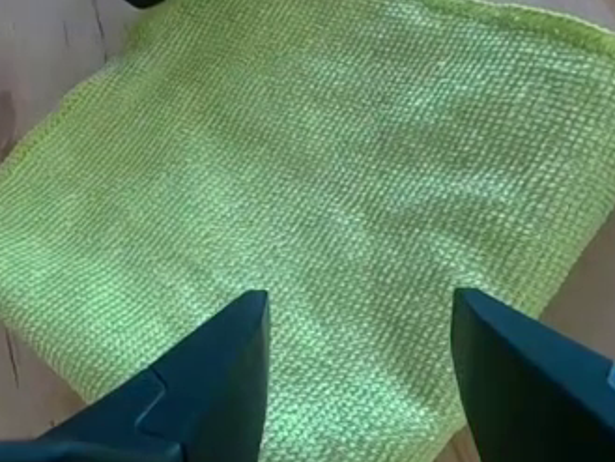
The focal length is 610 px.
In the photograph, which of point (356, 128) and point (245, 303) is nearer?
point (245, 303)

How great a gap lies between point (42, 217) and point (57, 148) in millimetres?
23

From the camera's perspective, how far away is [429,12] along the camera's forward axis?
0.560ft

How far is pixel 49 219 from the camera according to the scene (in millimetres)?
182

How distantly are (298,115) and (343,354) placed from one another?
70 millimetres

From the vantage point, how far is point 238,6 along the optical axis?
185mm

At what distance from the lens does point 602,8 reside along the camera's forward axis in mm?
169

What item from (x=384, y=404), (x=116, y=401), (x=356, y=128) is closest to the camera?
(x=116, y=401)

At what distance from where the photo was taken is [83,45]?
0.716ft

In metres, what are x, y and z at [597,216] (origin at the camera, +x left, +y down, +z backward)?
(-0.069, -0.004, -0.143)

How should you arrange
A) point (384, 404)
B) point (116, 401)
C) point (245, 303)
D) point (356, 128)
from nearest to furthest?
point (116, 401), point (245, 303), point (384, 404), point (356, 128)

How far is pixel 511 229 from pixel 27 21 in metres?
0.196

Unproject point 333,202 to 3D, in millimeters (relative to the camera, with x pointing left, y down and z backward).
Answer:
(-7, -8, -164)

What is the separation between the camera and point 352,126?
0.553 ft

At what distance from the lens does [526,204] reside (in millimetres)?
144

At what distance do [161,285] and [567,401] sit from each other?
0.401ft

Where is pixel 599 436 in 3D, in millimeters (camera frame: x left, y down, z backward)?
(-30, 21, -62)

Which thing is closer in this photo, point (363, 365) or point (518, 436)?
point (518, 436)

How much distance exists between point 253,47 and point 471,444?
0.413 feet

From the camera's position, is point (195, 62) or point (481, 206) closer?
point (481, 206)

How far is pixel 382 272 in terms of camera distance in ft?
0.506

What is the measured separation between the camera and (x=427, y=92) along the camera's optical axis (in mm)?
164

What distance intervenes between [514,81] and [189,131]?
0.094m
